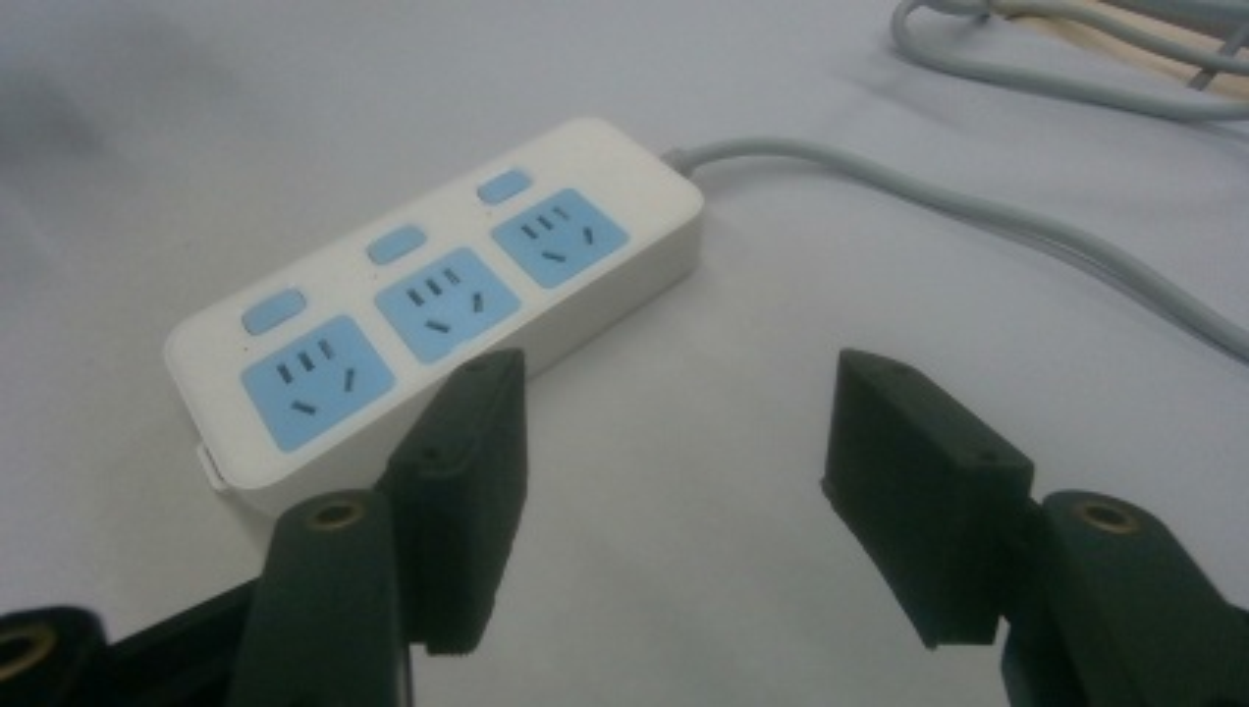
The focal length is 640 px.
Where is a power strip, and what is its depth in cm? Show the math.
Location: (516, 257)
Edges: (201, 442), (690, 183)
Apparent span = sqrt((690 - 201)^2 + (442 - 183)^2) = 553 px
True span ≈ 16.7 cm
Distance = focal length * true span / apparent span = 640 * 16.7 / 553 = 19.3 cm
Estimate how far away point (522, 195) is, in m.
0.219
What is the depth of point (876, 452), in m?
0.085
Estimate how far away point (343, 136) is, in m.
0.288
